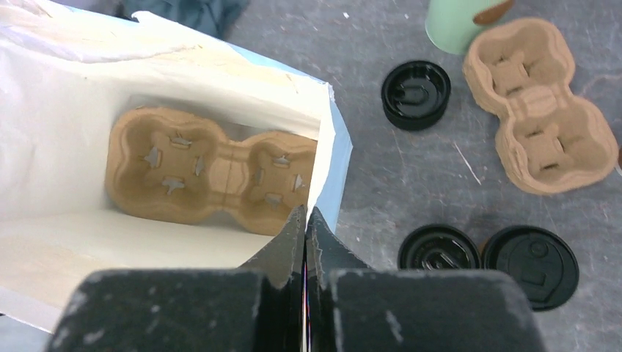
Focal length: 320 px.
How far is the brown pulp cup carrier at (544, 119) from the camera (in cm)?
38.7
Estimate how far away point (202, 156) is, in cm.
26.5
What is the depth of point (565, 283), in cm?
31.0
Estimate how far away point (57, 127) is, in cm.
22.6
